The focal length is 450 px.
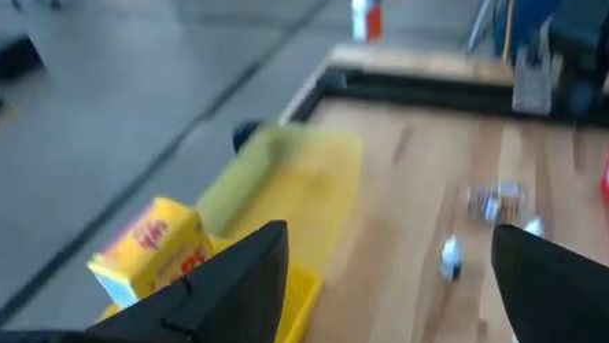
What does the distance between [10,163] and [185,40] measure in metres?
1.35

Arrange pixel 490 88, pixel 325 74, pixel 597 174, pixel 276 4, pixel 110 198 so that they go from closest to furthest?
pixel 597 174 < pixel 490 88 < pixel 325 74 < pixel 110 198 < pixel 276 4

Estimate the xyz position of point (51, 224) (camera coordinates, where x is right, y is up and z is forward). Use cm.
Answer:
(-99.9, -20.9, 187.3)

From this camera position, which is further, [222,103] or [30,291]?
[222,103]

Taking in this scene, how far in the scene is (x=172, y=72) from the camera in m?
2.77

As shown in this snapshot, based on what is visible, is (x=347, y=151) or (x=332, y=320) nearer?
(x=332, y=320)

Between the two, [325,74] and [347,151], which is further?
[325,74]

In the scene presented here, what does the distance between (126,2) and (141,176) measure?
239.4cm

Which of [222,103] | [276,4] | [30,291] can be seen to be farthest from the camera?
[276,4]

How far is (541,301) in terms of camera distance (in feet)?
0.26

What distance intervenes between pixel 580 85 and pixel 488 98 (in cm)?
12.1

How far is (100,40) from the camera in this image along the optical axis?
3249mm

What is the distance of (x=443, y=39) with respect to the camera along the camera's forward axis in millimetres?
2671

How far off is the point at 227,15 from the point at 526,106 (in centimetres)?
309.7

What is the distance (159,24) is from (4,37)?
94.1cm

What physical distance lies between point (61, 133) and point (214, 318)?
2623mm

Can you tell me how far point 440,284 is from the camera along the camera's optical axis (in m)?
0.41

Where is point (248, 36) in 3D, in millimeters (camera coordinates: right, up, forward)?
(-367, 913, 3033)

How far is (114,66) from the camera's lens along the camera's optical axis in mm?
2900

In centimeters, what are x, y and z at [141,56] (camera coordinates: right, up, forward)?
(-103.8, 74.0, 296.3)

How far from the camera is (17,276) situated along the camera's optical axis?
5.531 feet

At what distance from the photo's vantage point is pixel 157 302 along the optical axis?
0.226ft

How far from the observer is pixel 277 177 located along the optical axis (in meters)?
0.56
